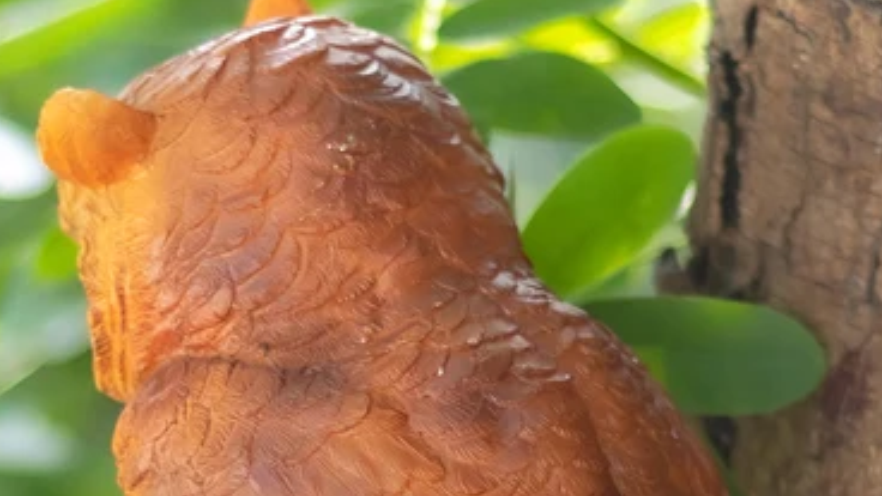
Longest side of the sunlit leaf @ [720, 351] — how long?
A) 34 mm
B) 58 mm
A
how wide would u say the sunlit leaf @ [720, 351] is
[mm]
16 mm
